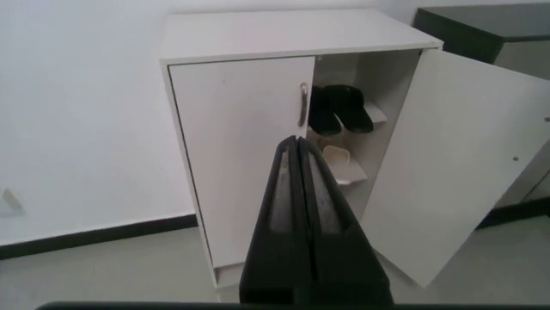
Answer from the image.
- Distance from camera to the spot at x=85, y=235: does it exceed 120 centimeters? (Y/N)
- N
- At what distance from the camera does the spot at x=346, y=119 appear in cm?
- Approximately 61.2 centimeters.
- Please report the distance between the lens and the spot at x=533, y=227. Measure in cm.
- 104.8 centimeters or so.
